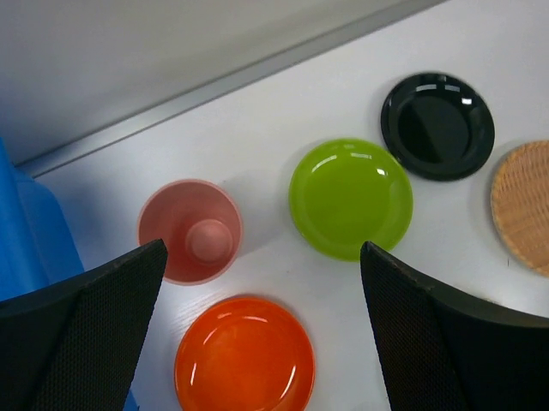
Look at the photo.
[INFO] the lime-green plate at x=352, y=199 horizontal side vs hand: right
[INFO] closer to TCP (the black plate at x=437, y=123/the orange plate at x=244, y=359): the orange plate
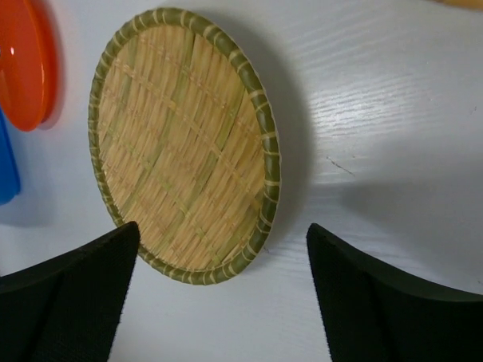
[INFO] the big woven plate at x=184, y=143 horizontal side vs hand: left
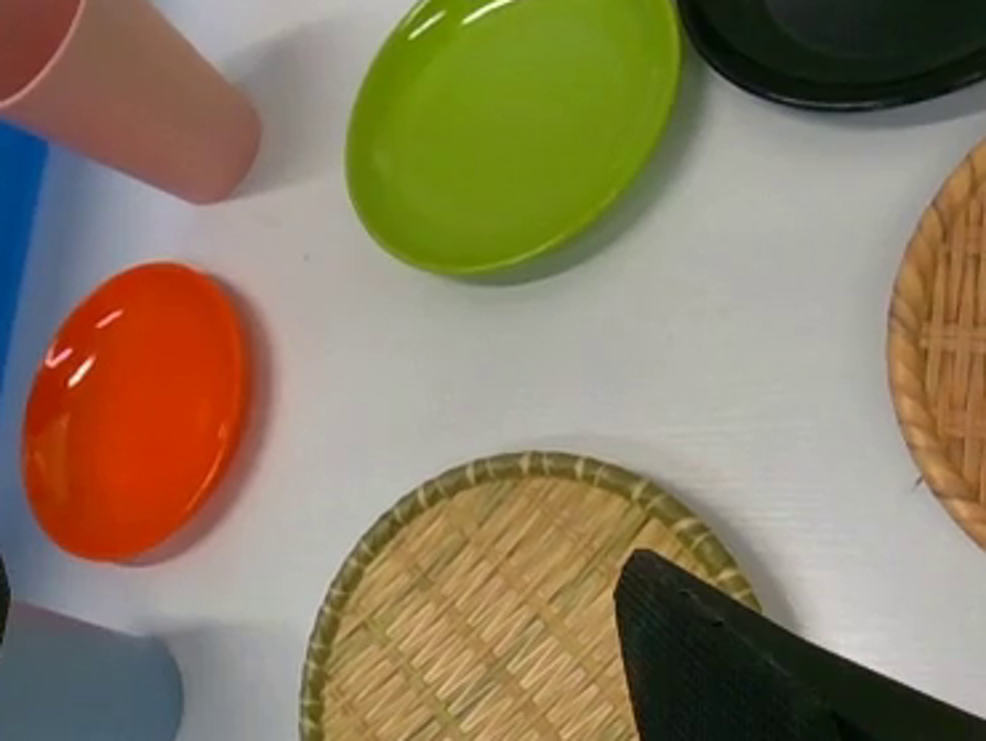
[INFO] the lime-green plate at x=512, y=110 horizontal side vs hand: right
